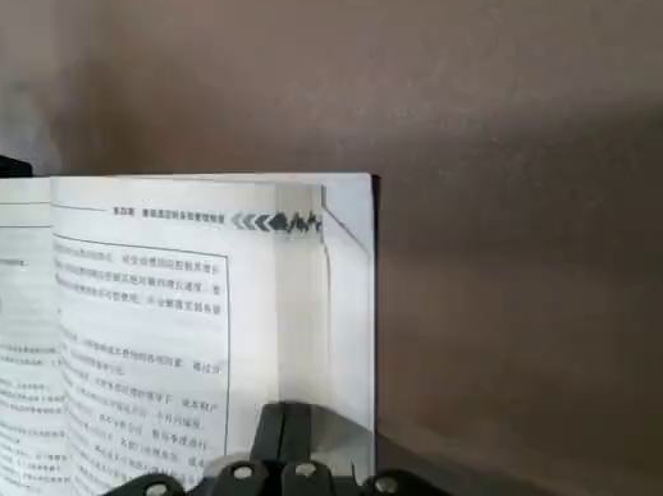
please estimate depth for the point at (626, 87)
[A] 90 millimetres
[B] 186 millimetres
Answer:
[A] 90 millimetres
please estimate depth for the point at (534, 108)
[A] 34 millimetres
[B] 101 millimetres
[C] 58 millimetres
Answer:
[B] 101 millimetres
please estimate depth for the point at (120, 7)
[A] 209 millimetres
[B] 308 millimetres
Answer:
[A] 209 millimetres
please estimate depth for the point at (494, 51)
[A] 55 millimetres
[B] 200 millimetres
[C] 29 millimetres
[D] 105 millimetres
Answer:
[D] 105 millimetres
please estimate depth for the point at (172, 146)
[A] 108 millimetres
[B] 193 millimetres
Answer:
[B] 193 millimetres
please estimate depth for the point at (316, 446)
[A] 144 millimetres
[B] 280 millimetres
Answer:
[A] 144 millimetres
